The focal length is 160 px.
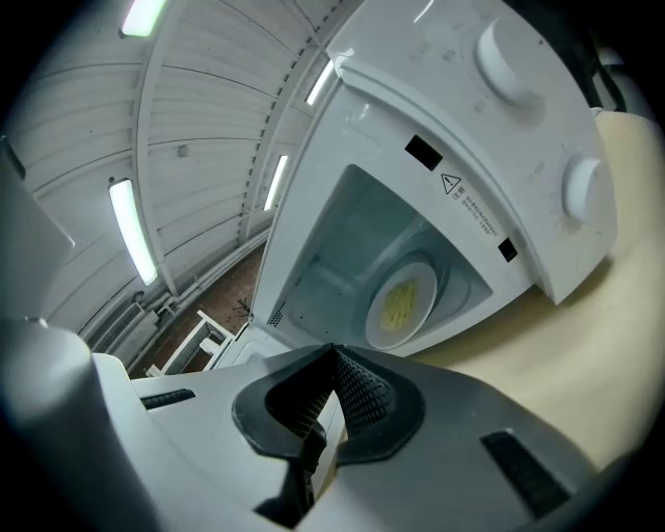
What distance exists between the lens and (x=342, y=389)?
0.09 metres

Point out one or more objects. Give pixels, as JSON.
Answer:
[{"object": "plate", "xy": [400, 304]}]

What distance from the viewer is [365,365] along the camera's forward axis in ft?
0.24
